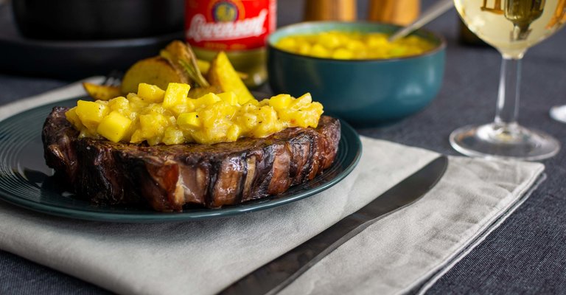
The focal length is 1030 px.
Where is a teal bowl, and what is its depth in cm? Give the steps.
Pixel: (359, 76)
Opposite edges: (267, 66), (440, 85)
Apparent span = √((440 − 267)² + (85 − 66)²) = 174 px
Physical span ≈ 13.0 cm
Depth = focal length × physical span / apparent span = 1030 × 13.0 / 174 = 77.0 cm
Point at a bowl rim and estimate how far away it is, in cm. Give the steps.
Pixel: (359, 60)
Opposite edges: (267, 38), (446, 44)
Apparent span = √((446 − 267)² + (44 − 38)²) = 179 px
Physical span ≈ 13.8 cm
Depth = focal length × physical span / apparent span = 1030 × 13.8 / 179 = 79.4 cm
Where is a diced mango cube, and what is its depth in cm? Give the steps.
Pixel: (114, 126)
Opposite edges: (98, 133), (131, 120)
Apparent span = √((131 − 98)² + (133 − 120)²) = 35 px
Physical span ≈ 2.0 cm
Depth = focal length × physical span / apparent span = 1030 × 2.0 / 35 = 58.9 cm
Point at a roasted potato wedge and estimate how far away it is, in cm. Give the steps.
Pixel: (152, 74)
Opposite edges: (122, 79), (180, 71)
Apparent span = √((180 − 122)² + (79 − 71)²) = 59 px
Physical span ≈ 4.1 cm
Depth = focal length × physical span / apparent span = 1030 × 4.1 / 59 = 71.6 cm
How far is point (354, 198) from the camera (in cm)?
64.0
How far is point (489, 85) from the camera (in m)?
0.92
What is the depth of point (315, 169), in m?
0.62
